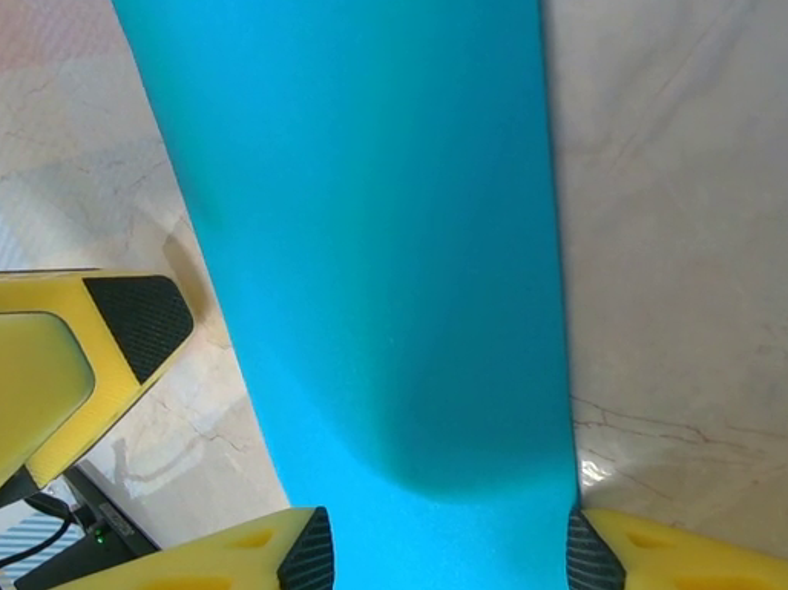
<question>Which direction and how far sideways to align the fingertips with the teal sheet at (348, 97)? A rough figure will do. Don't use digits.</question>
<answer>left: fourteen millimetres</answer>
<question>How far past the fingertips, in the pointing direction, is the teal sheet? A rough figure will do. Don't use digits.</question>
<answer>seventeen millimetres</answer>
<question>In the wrist camera, up or down from the end effector centerline, how far is the teal sheet? A rough figure will do. Don't use digits.</question>
<answer>up: sixty-two millimetres</answer>
